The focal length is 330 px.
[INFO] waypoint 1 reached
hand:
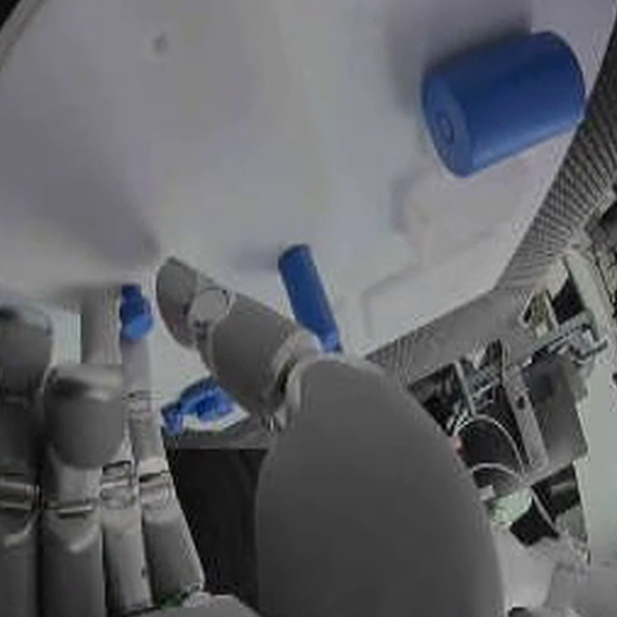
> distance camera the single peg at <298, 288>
around 144 mm
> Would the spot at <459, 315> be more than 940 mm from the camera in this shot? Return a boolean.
false
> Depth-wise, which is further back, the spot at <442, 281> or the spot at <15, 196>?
the spot at <442, 281>
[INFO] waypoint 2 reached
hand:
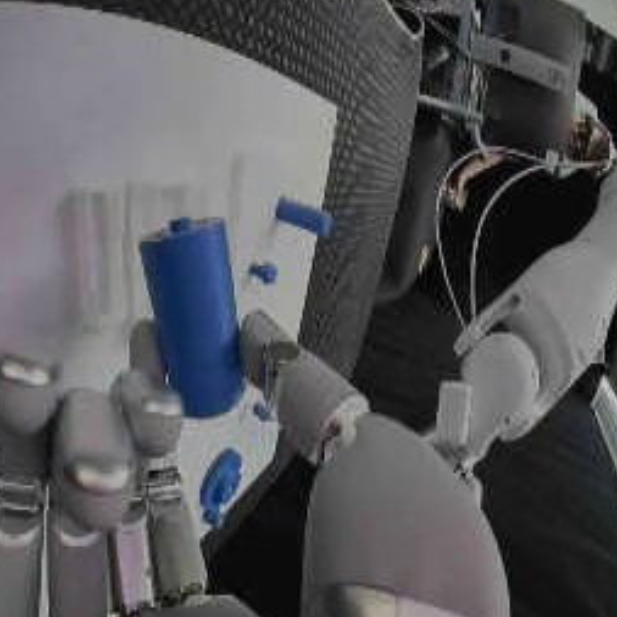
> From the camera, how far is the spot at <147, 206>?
around 154 mm
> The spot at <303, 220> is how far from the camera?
around 251 mm
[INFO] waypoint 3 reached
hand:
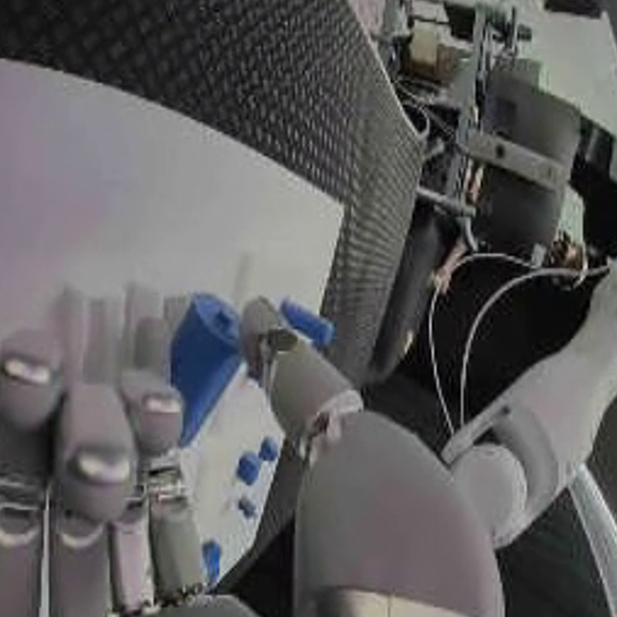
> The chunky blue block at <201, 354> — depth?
around 143 mm
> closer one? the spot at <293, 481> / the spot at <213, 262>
the spot at <213, 262>
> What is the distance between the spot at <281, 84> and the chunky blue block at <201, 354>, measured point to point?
around 148 mm
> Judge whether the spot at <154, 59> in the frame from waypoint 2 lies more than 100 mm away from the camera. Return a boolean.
true
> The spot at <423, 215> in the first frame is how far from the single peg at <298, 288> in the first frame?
around 96 mm
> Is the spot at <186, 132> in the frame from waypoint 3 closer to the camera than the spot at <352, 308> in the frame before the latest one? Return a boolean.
true
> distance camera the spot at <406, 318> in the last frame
around 1482 mm
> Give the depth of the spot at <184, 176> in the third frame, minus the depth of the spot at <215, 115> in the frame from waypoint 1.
47 mm
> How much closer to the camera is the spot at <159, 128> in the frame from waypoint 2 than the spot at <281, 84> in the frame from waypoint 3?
51 mm
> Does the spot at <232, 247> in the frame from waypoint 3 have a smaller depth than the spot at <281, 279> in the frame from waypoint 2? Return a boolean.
true
